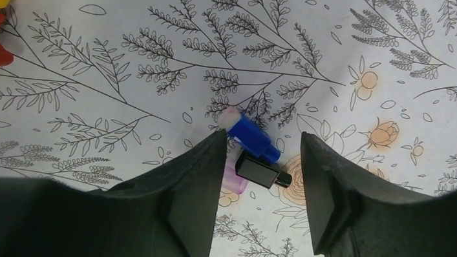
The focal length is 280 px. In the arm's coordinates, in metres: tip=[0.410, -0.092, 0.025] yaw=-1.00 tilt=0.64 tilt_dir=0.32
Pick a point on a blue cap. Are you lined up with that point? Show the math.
Blue cap: at (252, 135)
Where the gripper would land if lowered vertically: (260, 137)
Offset right in the picture ≈ -0.004 m
Offset up in the picture ≈ 0.001 m
Picture right, in the arm's axes = (cos(yaw), sin(yaw)) = (cos(-1.00), sin(-1.00)) = (0.540, -0.841)
Picture up, in the arm's axes = (-sin(yaw), cos(yaw)) = (0.841, 0.540)
Move = offset right × picture right + offset up × picture up = -0.004 × (0.540, -0.841) + 0.001 × (0.841, 0.540) = (-0.001, 0.004) m
Target = tip + move = (0.410, -0.092) + (-0.001, 0.004) = (0.409, -0.088) m
Distance to move = √((-0.001)² + 0.004²) = 0.004 m
Lined up (within 0.02 m)? 0.004 < 0.02, so yes
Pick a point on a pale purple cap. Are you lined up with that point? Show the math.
Pale purple cap: at (234, 183)
Where the gripper would land if lowered vertically: (260, 137)
Offset right in the picture ≈ -0.015 m
Offset up in the picture ≈ -0.026 m
Picture right, in the arm's axes = (cos(yaw), sin(yaw)) = (cos(-1.00), sin(-1.00)) = (0.540, -0.841)
Picture up, in the arm's axes = (-sin(yaw), cos(yaw)) = (0.841, 0.540)
Move = offset right × picture right + offset up × picture up = -0.015 × (0.540, -0.841) + (-0.026) × (0.841, 0.540) = (-0.030, -0.001) m
Target = tip + move = (0.410, -0.092) + (-0.030, -0.001) = (0.380, -0.093) m
Distance to move = √((-0.030)² + (-0.001)²) = 0.030 m
Lined up (within 0.02 m)? 0.030 ≥ 0.02, so no
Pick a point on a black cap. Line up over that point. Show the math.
Black cap: at (258, 170)
Where the gripper would land if lowered vertically: (260, 137)
Offset right in the picture ≈ -0.002 m
Offset up in the picture ≈ -0.019 m
Picture right, in the arm's axes = (cos(yaw), sin(yaw)) = (cos(-1.00), sin(-1.00)) = (0.540, -0.841)
Picture up, in the arm's axes = (-sin(yaw), cos(yaw)) = (0.841, 0.540)
Move = offset right × picture right + offset up × picture up = -0.002 × (0.540, -0.841) + (-0.019) × (0.841, 0.540) = (-0.017, -0.009) m
Target = tip + move = (0.410, -0.092) + (-0.017, -0.009) = (0.393, -0.101) m
Distance to move = √((-0.017)² + (-0.009)²) = 0.019 m
Lined up before moving (within 0.02 m)? 0.019 < 0.02, so yes
